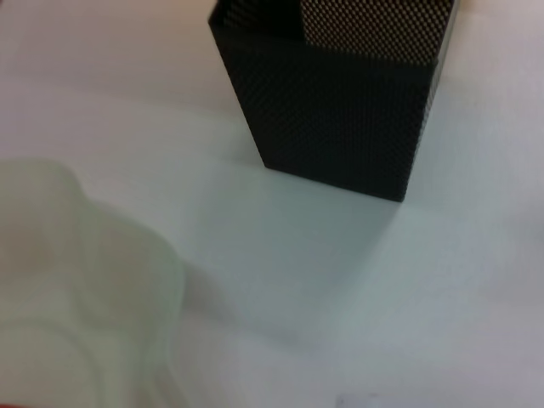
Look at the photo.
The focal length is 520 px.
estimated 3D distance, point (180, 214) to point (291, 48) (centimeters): 12.9
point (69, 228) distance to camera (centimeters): 23.7
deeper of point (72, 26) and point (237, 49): point (72, 26)
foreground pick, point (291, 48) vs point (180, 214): point (291, 48)
